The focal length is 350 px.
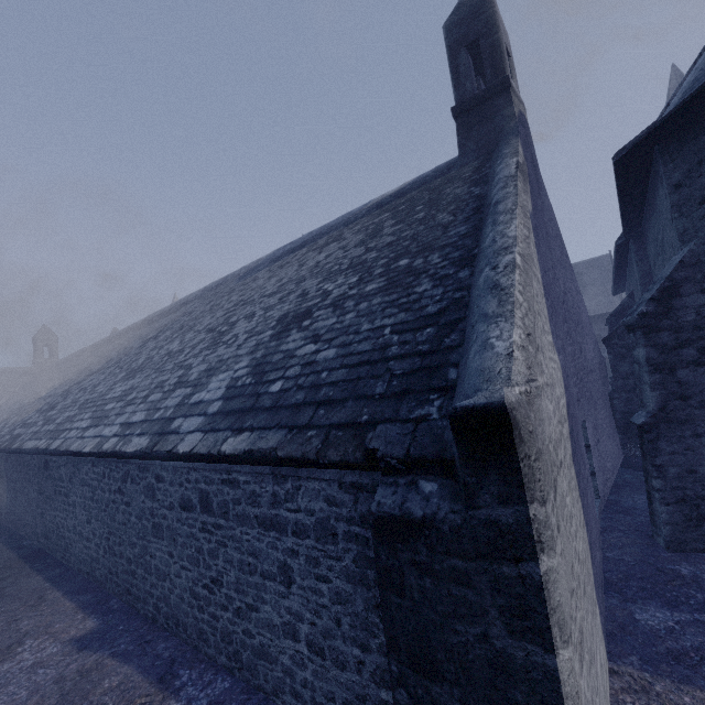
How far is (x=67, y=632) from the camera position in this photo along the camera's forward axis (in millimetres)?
5945

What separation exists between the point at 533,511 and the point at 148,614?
6979 millimetres

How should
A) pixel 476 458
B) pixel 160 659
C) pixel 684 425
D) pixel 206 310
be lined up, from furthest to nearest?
pixel 206 310
pixel 684 425
pixel 160 659
pixel 476 458

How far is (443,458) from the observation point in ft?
8.55

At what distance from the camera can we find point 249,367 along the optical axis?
19.8 ft

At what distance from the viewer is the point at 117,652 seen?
5277mm

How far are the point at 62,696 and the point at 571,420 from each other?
7.84 meters

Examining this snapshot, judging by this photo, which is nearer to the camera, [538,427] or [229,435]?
[538,427]

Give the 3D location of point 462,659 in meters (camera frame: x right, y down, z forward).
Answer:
(0.73, 2.03, 2.33)

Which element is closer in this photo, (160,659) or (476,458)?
(476,458)

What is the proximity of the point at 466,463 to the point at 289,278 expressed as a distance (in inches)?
302

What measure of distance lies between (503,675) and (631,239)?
1375cm

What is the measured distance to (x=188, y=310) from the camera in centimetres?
1480

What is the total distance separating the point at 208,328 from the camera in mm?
9688

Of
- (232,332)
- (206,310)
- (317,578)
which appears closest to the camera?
(317,578)

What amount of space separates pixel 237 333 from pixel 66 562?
7.34 meters

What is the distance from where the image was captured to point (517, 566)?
7.09 ft

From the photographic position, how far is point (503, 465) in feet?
7.13

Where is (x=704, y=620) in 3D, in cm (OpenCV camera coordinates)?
(443, 338, 444)

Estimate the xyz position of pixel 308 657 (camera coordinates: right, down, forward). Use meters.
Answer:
(-0.46, 3.22, 3.72)

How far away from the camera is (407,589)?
2.62 m

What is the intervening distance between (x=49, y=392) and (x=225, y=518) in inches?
798

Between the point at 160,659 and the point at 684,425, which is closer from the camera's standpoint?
the point at 160,659
